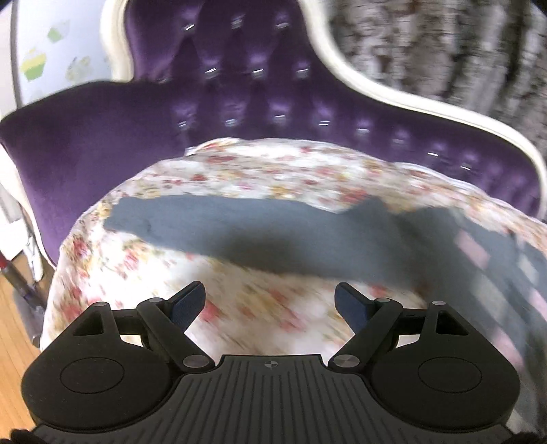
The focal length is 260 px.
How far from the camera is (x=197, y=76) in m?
0.44

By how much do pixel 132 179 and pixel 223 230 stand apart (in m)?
0.20

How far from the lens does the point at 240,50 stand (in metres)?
0.43

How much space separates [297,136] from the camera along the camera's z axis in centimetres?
55.0

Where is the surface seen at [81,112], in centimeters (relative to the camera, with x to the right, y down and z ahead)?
(-29.7, -18.4, 28.8)

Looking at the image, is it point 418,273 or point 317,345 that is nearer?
point 317,345

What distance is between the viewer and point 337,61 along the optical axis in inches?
18.69

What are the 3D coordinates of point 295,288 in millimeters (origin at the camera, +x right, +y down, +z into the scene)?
(25, 57, 243)

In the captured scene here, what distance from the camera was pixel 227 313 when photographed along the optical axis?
22.3 centimetres

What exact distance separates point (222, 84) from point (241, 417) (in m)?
0.56

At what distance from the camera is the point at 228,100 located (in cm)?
49.5

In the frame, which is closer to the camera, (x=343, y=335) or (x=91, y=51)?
(x=343, y=335)

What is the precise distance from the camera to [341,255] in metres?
0.28

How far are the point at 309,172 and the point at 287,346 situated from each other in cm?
29.7

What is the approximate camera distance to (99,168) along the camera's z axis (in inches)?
12.74

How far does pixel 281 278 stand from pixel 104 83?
0.44m

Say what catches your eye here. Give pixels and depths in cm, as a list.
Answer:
- purple tufted headboard (274, 102): 51.1 cm
- floral bedcover (239, 171): 40.5 cm
- patterned curtain (444, 44): 35.6 cm
- grey sweater (308, 239): 28.9 cm

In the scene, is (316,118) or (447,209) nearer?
(447,209)
